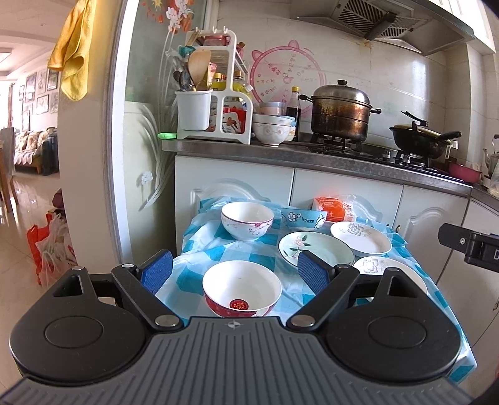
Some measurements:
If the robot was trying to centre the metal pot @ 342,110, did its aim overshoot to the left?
yes
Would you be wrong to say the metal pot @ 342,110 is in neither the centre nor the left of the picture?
no
